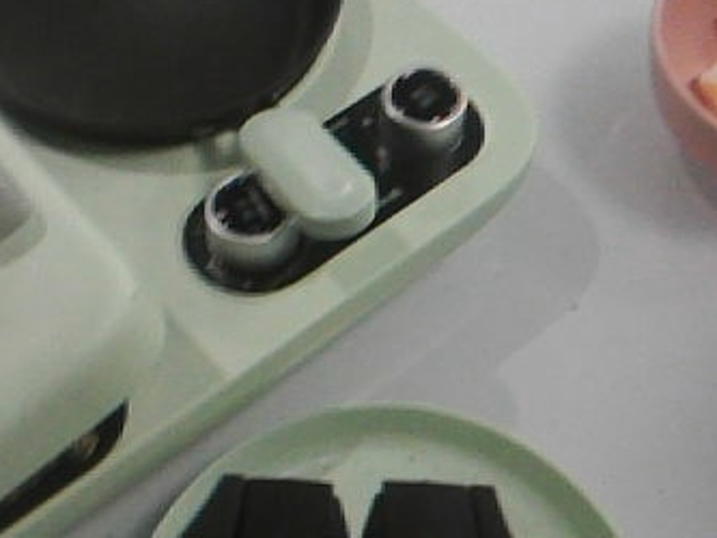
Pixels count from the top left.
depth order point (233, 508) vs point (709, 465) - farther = point (709, 465)
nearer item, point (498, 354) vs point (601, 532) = point (601, 532)
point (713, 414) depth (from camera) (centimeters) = 43.0
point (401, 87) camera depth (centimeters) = 40.8
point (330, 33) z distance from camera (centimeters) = 43.3
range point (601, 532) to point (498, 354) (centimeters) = 8.9
